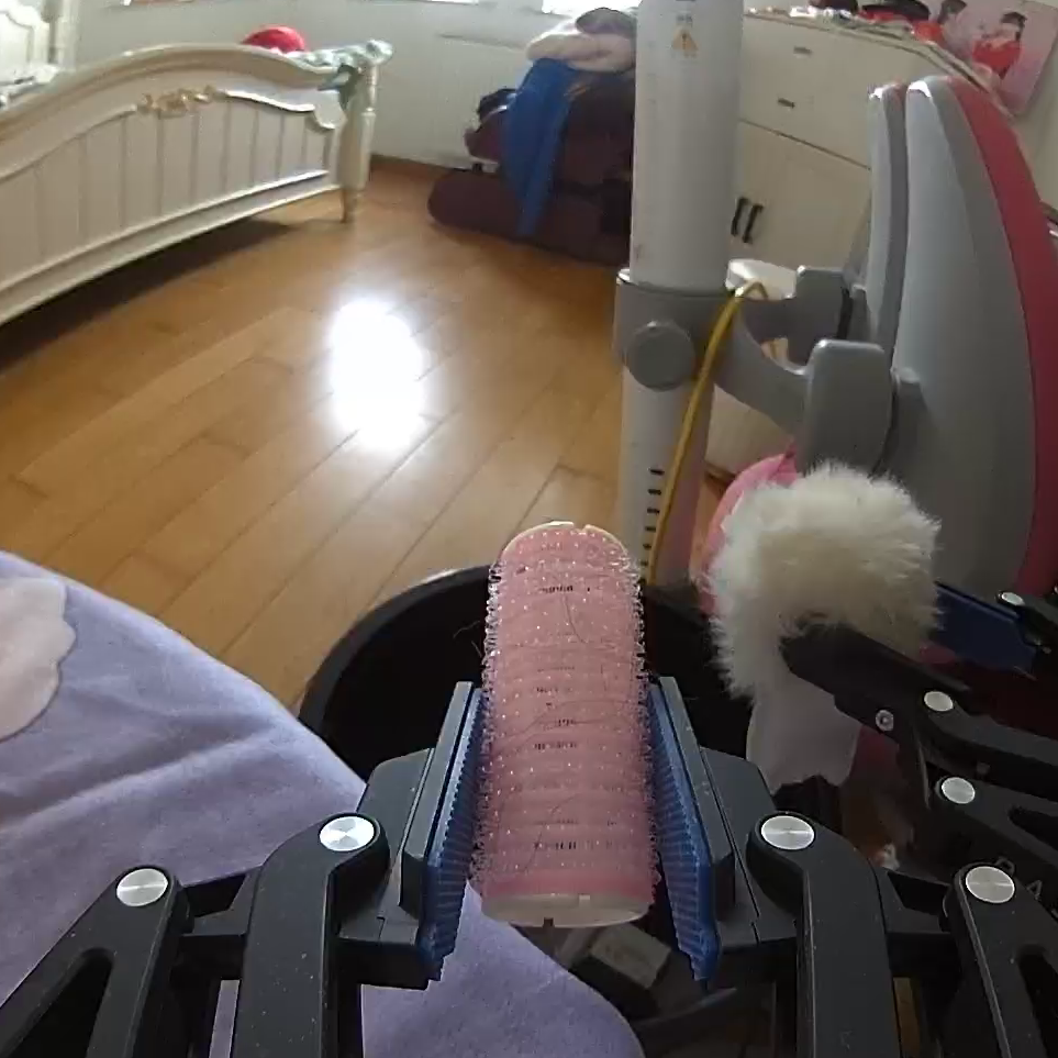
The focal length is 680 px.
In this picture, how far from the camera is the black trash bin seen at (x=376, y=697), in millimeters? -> About 345 millimeters.
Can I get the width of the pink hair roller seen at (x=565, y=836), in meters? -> Roughly 0.026 meters.
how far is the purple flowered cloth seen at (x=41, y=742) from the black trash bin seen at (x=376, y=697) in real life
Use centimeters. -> Roughly 21.1 centimeters.
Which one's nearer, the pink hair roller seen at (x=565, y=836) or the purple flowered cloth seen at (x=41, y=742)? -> It's the pink hair roller.
